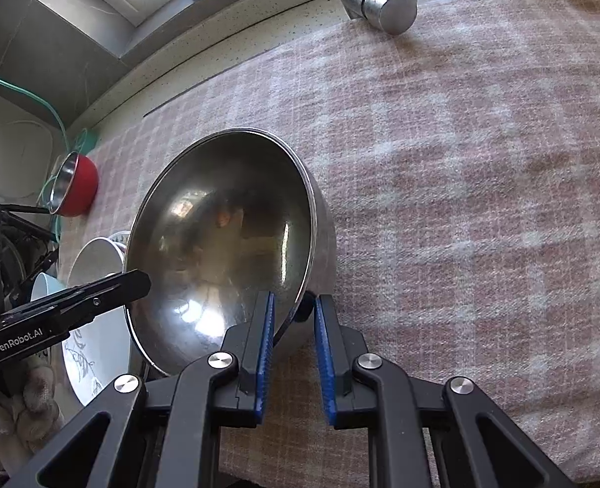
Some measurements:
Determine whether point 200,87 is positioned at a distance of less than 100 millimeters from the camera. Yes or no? no
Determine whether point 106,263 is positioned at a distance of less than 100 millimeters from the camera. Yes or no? no
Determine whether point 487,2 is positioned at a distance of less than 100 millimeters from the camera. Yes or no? no
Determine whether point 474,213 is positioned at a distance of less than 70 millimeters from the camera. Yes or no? no
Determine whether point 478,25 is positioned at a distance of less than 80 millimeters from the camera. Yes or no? no
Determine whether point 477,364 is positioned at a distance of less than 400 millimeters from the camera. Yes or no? yes
